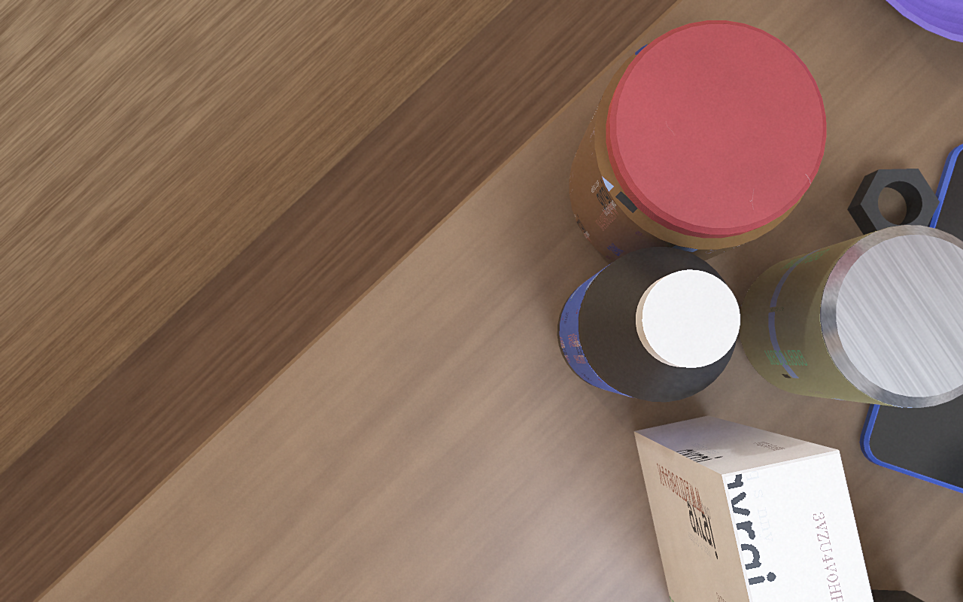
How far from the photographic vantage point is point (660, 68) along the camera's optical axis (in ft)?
1.14

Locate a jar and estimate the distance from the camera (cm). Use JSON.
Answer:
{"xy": [698, 143], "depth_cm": 34.6}

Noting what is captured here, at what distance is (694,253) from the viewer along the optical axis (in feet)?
1.24

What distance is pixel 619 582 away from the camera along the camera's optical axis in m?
0.47

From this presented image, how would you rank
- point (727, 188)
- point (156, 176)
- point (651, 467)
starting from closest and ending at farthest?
point (727, 188)
point (651, 467)
point (156, 176)

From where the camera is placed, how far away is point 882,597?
0.45m

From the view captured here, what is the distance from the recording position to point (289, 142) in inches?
44.12

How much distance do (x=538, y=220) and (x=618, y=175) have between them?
127 mm

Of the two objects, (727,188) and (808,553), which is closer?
(808,553)

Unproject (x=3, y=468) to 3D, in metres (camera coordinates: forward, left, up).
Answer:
(1.308, 0.631, -0.221)

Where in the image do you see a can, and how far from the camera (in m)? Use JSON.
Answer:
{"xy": [863, 320], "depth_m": 0.353}

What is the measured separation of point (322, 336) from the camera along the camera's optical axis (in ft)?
1.56

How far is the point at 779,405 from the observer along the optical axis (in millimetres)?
473

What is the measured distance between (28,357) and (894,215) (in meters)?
0.88

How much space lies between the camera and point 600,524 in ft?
1.54

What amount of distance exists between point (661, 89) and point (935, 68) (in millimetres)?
211

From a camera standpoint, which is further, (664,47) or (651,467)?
(651,467)

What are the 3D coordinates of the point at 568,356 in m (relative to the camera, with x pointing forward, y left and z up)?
(0.441, -0.039, -0.025)

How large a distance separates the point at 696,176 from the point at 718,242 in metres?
0.03
